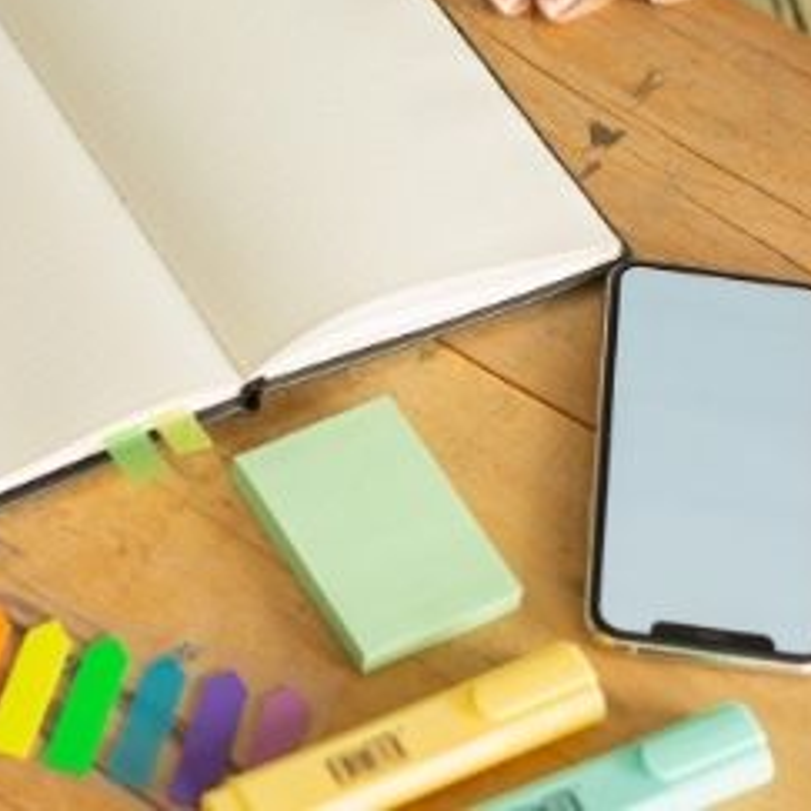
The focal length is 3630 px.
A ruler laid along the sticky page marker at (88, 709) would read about 0.04 m.
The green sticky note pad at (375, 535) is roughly 0.06 m across.
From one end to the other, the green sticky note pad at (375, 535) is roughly 0.09 m.
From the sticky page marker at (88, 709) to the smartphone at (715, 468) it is 0.22 m.
